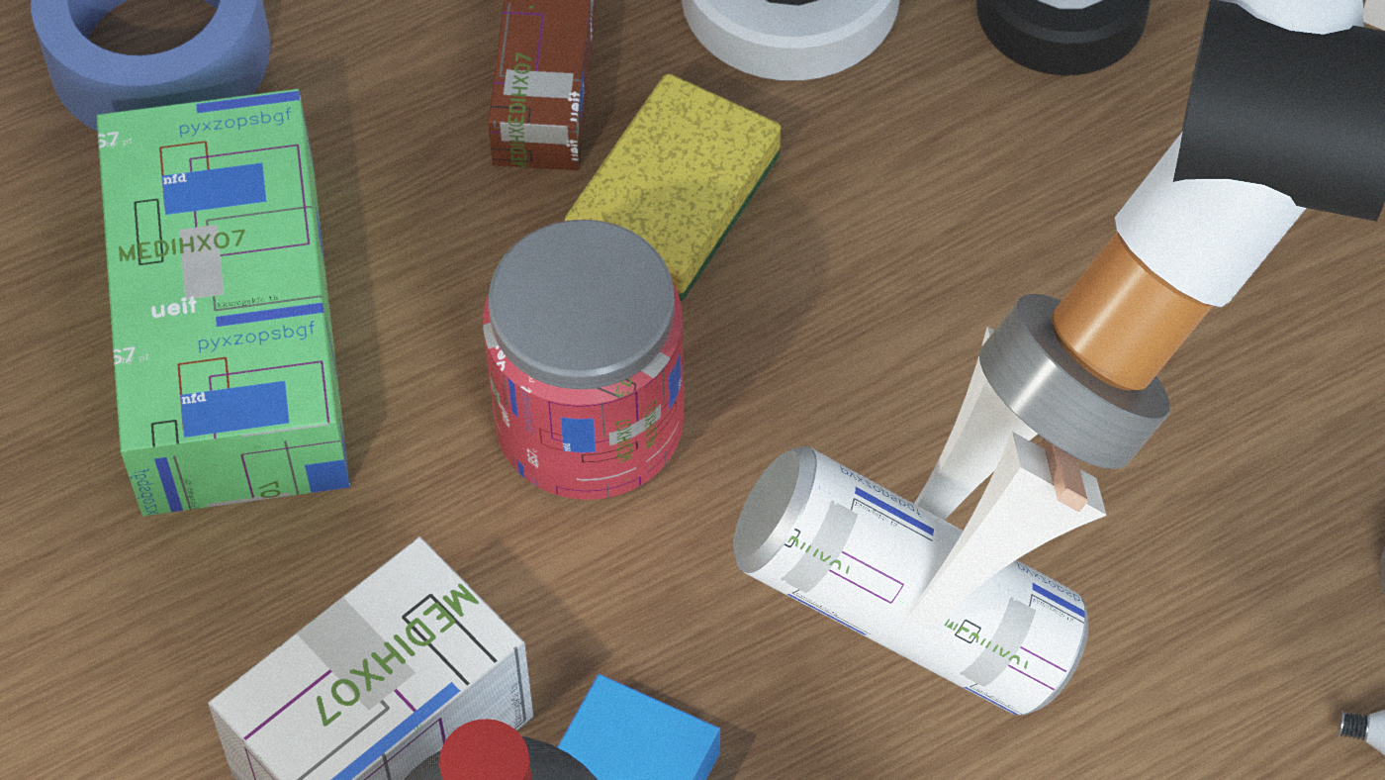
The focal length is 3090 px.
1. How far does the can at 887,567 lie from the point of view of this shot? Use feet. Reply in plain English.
Roughly 3.8 feet.
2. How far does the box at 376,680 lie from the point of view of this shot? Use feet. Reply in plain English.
Its depth is about 4.3 feet.
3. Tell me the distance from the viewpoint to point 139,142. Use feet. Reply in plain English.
It's roughly 4.8 feet from the lens.
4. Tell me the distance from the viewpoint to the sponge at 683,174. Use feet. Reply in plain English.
About 4.9 feet from the camera.
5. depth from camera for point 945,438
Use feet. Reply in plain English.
Approximately 4.8 feet.
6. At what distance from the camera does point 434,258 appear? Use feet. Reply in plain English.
Roughly 4.9 feet from the viewpoint.
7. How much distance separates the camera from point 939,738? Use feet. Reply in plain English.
4.5 feet or so.
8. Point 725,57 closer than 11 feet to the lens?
yes
